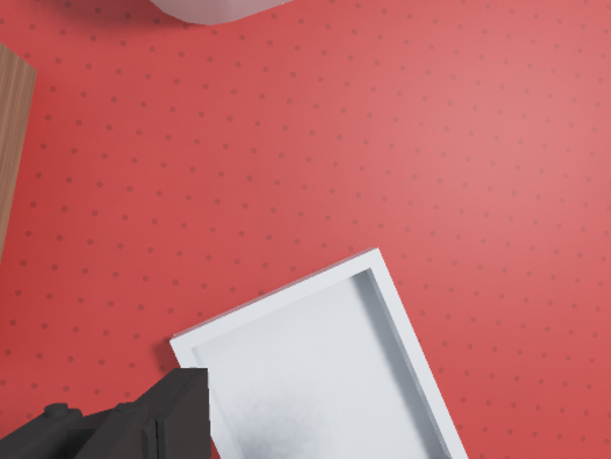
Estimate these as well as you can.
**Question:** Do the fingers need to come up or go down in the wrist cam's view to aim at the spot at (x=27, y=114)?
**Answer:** For the jaws to point directly at the spot at (x=27, y=114), the camera frame direction is up.

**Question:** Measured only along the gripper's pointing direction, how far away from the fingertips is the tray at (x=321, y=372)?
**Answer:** Along where the gripper points, the separation between its tips and the tray at (x=321, y=372) is 5.1 inches.

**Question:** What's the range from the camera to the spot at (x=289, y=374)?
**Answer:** Along the camera's viewing axis, the spot at (x=289, y=374) is 11.3 inches out.

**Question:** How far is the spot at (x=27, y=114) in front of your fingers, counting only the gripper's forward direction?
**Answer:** To be level with the spot at (x=27, y=114), the gripper must still advance 4.7 inches.

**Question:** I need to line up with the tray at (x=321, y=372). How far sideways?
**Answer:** Laterally, the tray at (x=321, y=372) lies away from the gripper tips by 1.4 inches left.

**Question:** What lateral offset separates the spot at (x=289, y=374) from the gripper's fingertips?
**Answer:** The left-right offset of the spot at (x=289, y=374) with respect to the end effector is 1.9 inches left.

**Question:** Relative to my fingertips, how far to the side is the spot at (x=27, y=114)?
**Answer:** The lateral offset of the spot at (x=27, y=114) from the gripper fingertips is 6.5 inches left.

